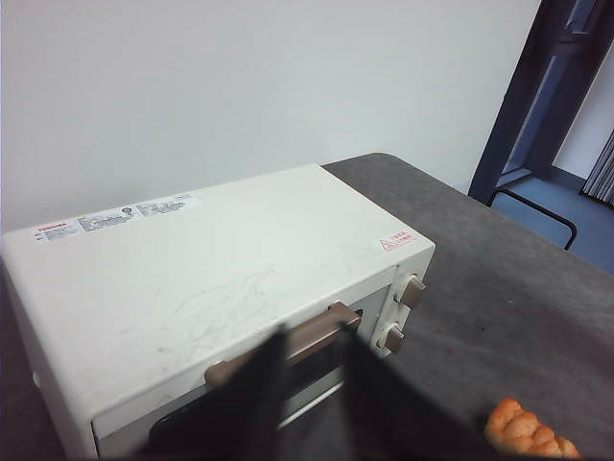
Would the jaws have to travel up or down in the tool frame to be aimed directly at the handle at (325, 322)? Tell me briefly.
Shift down.
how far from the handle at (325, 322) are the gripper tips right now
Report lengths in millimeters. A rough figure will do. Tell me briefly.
245 mm.
